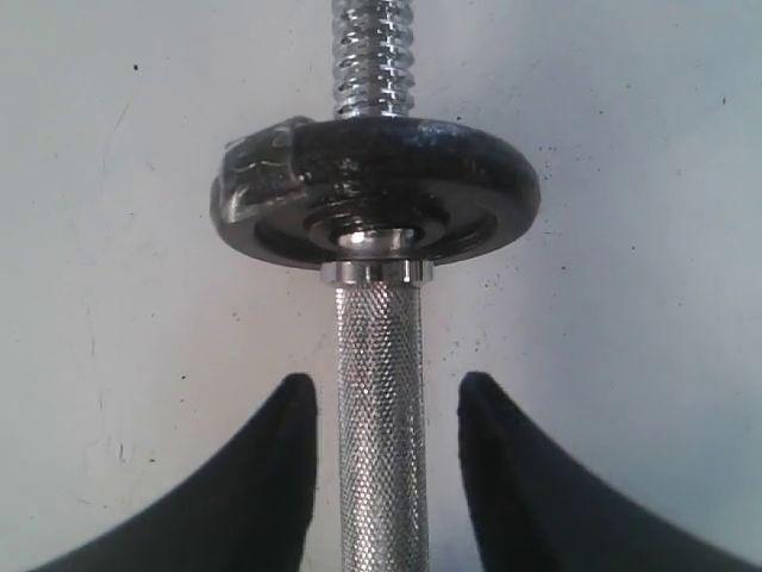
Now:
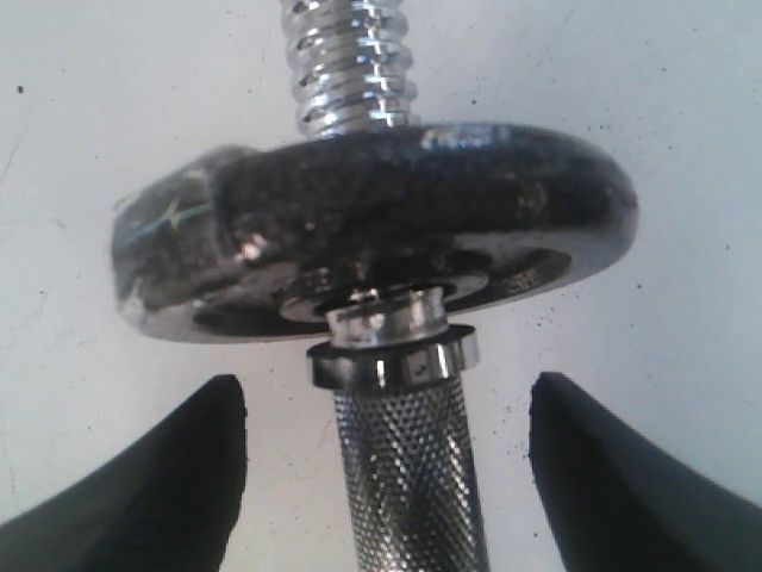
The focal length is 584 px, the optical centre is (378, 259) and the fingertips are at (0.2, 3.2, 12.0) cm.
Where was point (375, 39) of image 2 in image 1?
[391, 66]
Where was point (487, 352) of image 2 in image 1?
[446, 300]
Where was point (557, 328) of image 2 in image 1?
[500, 290]
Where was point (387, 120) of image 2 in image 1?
[392, 117]
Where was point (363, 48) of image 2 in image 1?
[383, 71]
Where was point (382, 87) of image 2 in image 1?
[392, 97]
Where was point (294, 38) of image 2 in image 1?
[339, 59]
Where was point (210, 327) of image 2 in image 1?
[260, 241]
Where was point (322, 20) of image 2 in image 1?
[359, 50]
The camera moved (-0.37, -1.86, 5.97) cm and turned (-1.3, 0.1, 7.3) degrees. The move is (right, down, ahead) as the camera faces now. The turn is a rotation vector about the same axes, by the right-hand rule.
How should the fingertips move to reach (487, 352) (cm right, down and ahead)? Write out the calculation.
Match in image 1: (446, 300)
Lens distortion: small
With the camera's turn undone = (446, 300) rotated by (1.3, -0.1, -7.3) degrees = (449, 278)
Shift in y = 278 - 352 = -74 px
Pixels from centre = 278 - 259 = 19 px
Depth = (focal length × move down - pixels from centre × move ahead) / shift = (584 × (-1.86) - 19 × 5.97) / (-74) = (-1086.24 - 113.43) / (-74) = -1199.67 / (-74) = 16.2 cm
Right of the camera = (x - centre x) × depth / focal length = (487 - 378) × 16.2 / 584 = 3.0 cm
Down from the camera = (y - centre y) × depth / focal length = (352 - 259) × 16.2 / 584 = 2.6 cm
From the fingertips = (right, down, depth) - fingertips = (3.0, 2.6, 16.2) - (0.2, 3.2, 12.0) = (2.8, -0.6, 4.2) cm
Between the fingers? no
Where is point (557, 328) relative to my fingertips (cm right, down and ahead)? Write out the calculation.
Match in image 1: (500, 290)
Lens distortion: small
With the camera's turn undone = (500, 290) rotated by (1.3, -0.1, -7.3) degrees = (501, 261)
Shift in y = 261 - 328 = -67 px
Pixels from centre = 261 - 259 = 2 px
Depth = (focal length × move down - pixels from centre × move ahead) / shift = (584 × (-1.86) - 2 × 5.97) / (-67) = (-1086.24 - 11.94) / (-67) = -1098.18 / (-67) = 16.4 cm
Right of the camera = (x - centre x) × depth / focal length = (557 - 378) × 16.4 / 584 = 5.0 cm
Down from the camera = (y - centre y) × depth / focal length = (328 - 259) × 16.4 / 584 = 1.9 cm
From the fingertips = (right, down, depth) - fingertips = (5.0, 1.9, 16.4) - (0.2, 3.2, 12.0) = (4.8, -1.3, 4.4) cm
Between the fingers? no
